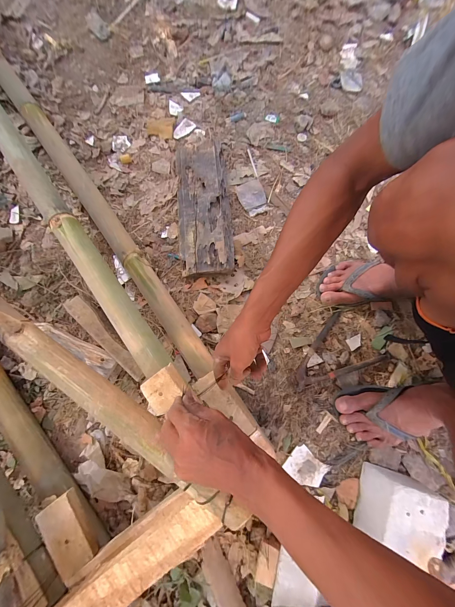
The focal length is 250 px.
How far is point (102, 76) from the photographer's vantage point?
832 millimetres

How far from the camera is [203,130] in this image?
0.788 meters

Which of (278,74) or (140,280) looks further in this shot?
(278,74)

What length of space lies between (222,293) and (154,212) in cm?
31.3

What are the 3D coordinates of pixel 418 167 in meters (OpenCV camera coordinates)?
(0.165, -0.118, 0.218)

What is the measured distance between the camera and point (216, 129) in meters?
0.776

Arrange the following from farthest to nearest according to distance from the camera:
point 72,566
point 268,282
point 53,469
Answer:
1. point 53,469
2. point 72,566
3. point 268,282

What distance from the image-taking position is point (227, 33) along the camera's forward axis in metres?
0.853

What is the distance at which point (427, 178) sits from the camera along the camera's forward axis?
0.205 metres

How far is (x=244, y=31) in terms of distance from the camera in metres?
0.853

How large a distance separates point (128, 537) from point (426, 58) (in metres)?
0.737

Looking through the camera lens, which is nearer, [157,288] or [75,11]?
[157,288]

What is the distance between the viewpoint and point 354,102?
77.2 cm

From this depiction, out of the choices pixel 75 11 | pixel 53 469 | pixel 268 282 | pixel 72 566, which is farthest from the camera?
pixel 75 11

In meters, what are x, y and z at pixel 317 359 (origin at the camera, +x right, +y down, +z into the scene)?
(0.210, 0.131, 0.585)

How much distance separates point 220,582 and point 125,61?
4.655 ft

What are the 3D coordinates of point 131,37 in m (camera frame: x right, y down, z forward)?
(-0.327, -0.907, 0.858)

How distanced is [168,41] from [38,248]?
81.2 cm

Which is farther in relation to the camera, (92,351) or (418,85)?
(92,351)

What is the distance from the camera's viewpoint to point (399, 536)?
408 millimetres

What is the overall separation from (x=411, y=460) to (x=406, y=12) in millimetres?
1326

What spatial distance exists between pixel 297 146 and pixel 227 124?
0.747ft

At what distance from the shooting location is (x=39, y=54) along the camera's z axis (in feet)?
2.782
